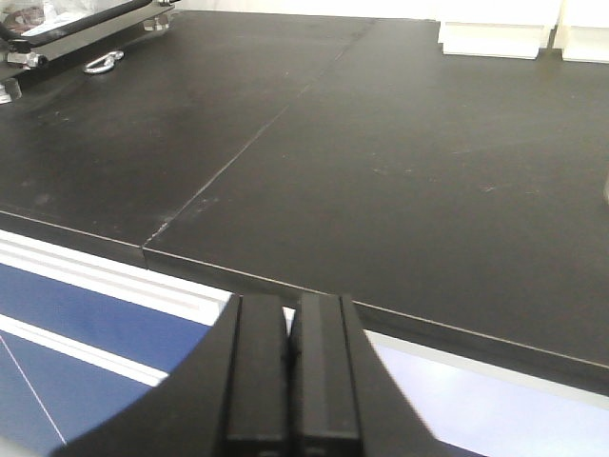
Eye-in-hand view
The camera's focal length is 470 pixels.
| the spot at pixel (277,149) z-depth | 50 cm. |
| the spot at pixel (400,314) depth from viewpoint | 30 cm. |
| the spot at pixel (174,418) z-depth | 7 cm. |
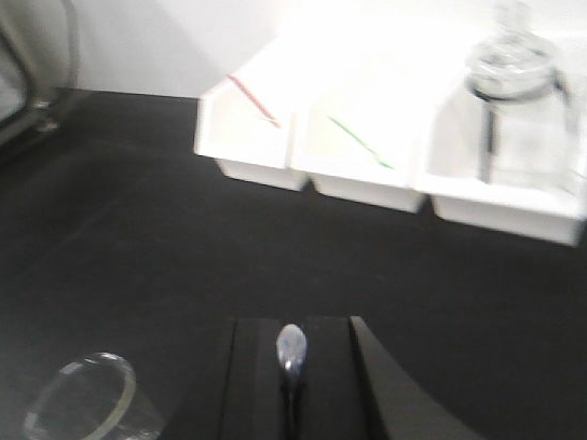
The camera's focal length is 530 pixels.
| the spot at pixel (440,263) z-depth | 53 cm. |
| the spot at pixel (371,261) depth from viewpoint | 56 cm. |
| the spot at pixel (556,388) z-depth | 40 cm. |
